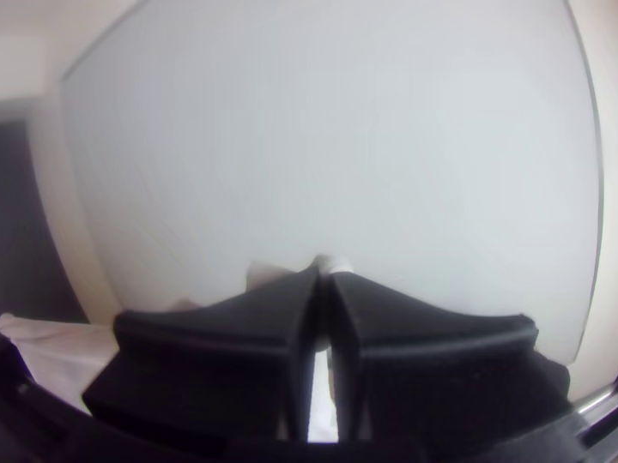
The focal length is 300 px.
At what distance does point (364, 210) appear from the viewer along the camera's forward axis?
279 millimetres

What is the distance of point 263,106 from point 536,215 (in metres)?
0.303

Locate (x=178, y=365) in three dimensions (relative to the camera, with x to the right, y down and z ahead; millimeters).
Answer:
(-21, 22, 41)

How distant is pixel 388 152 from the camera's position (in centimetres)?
25.6

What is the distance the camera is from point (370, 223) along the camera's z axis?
281mm

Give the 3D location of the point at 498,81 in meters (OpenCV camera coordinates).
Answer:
(0.177, -0.136, 0.207)

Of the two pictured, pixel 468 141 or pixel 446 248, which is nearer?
pixel 468 141

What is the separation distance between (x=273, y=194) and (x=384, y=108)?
13.7 centimetres

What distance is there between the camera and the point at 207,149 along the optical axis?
29.9 cm

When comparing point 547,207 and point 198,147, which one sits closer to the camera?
point 547,207

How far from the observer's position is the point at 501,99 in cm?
21.2

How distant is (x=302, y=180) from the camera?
284 mm

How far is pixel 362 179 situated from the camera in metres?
0.270

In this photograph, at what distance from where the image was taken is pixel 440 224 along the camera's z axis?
0.868 ft

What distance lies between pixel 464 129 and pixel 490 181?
56 millimetres

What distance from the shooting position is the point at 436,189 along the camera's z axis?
25.6 cm

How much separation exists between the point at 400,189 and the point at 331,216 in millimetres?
72

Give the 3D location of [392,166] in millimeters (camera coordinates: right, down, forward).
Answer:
(77, -59, 259)

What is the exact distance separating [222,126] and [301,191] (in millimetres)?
109

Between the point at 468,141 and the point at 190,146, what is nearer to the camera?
the point at 468,141

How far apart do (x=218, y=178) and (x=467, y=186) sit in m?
0.254
